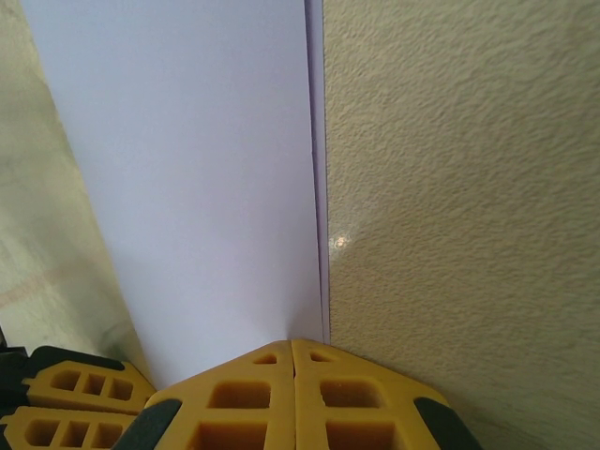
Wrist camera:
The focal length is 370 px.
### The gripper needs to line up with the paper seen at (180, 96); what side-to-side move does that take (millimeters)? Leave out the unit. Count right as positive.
-26

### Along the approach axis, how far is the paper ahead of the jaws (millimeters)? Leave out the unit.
15

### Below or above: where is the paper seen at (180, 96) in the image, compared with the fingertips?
above

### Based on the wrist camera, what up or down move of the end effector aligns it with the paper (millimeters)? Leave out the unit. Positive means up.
61

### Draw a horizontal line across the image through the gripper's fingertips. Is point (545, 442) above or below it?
below

